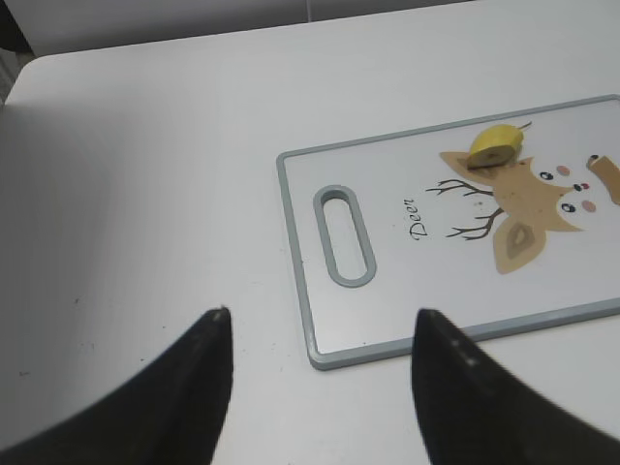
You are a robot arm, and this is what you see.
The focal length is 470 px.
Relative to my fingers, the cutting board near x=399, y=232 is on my right.
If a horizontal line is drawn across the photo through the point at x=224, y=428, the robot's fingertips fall above it.
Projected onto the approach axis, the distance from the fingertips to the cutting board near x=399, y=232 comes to 28 cm.
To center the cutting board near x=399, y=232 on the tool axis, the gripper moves 7 cm right and 8 cm down.
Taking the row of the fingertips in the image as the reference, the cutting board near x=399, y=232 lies above it.
